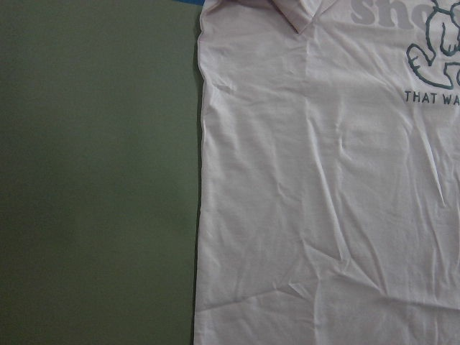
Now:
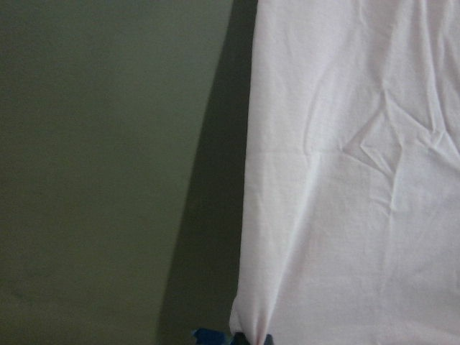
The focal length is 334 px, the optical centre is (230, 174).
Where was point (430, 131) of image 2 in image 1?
[339, 261]
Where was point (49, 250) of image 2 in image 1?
out of view
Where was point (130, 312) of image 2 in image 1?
out of view
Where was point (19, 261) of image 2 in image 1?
out of view
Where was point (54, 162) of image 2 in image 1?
out of view
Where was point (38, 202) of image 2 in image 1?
out of view
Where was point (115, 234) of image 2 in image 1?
out of view
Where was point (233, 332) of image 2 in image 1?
out of view
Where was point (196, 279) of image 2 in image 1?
out of view
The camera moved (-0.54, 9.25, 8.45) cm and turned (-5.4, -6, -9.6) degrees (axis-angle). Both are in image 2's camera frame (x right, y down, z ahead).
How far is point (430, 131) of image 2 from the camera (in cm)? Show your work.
Same point in image 1: (339, 261)
Lens distortion: small
With the camera's turn undone = (339, 261) rotated by (5.4, 6, 9.6) degrees = (362, 251)
Parallax in y = 251 - 131 = 120 px
Pixels from centre = 251 - 174 = 77 px
Depth = (focal length * move down - pixels from centre * move ahead) / parallax = (334 * 9.25 - 77 * 8.45) / 120 = (3089.5 - 650.65) / 120 = 2438.85 / 120 = 20.3 cm
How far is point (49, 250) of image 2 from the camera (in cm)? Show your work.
Same point in image 1: out of view, so can't triangulate
Depth ≈ 19.3 cm
